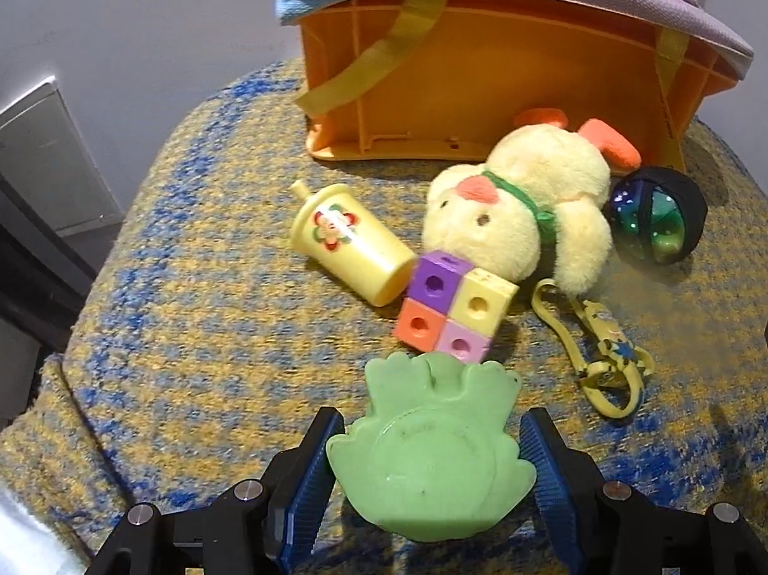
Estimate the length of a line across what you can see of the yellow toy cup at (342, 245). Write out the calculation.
Actual size ~ 3.3 cm
Opposite edges: (326, 268), (368, 210)
Size in pixels = sqrt((368 - 326)**2 + (268 - 210)**2) = 72 px
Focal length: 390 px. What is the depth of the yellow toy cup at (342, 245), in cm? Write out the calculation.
Depth = focal length * actual size / size in pixels = 390 * 3.3 / 72 = 17.9 cm
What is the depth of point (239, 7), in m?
0.30
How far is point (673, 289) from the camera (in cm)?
19.6
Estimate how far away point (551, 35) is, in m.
0.17
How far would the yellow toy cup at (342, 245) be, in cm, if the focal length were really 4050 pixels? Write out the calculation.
Depth = focal length * actual size / size in pixels = 4050 * 3.3 / 72 = 185.6 cm
